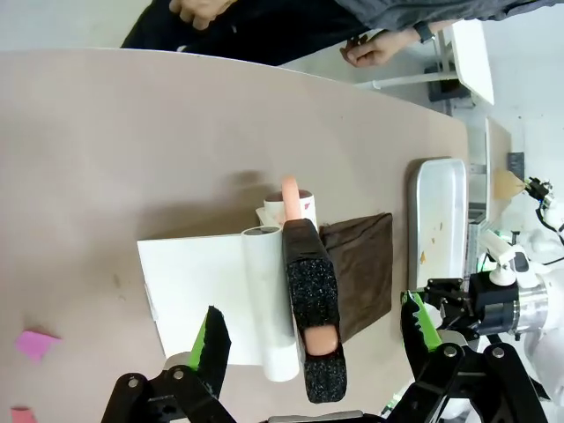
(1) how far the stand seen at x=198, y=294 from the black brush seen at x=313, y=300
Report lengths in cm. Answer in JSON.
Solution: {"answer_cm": 11.3}
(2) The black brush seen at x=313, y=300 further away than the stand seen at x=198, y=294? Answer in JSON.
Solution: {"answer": false}
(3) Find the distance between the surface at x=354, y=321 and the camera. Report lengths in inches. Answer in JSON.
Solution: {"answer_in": 16.5}
